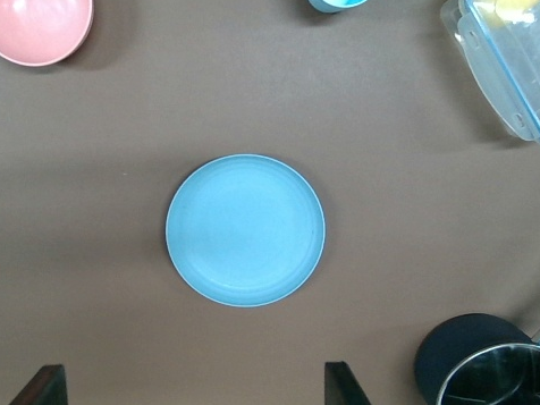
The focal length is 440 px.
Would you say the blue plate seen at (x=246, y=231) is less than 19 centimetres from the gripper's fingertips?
no

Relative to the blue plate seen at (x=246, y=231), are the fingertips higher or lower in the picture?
lower

